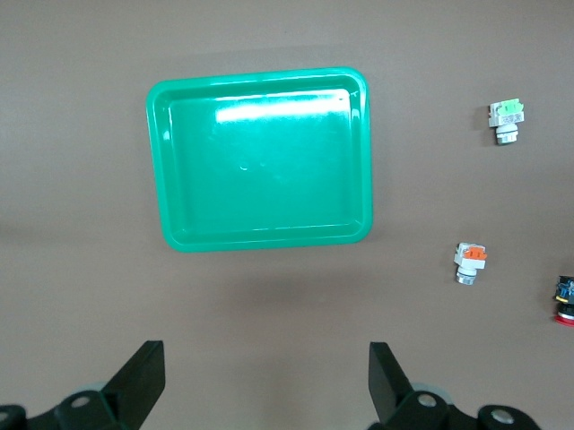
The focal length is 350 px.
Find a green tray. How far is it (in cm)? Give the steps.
Position in the image: (262, 154)
Opposite edges: (155, 168), (369, 153)
Apparent size = √((369 − 155)² + (168 − 153)²) = 215 px
Physical size ≈ 32.9 cm
Depth = focal length × physical size ÷ apparent size = 350 × 32.9 ÷ 215 = 53.6 cm
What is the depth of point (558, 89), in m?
0.524
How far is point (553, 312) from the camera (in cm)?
58.6
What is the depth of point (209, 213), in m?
0.573
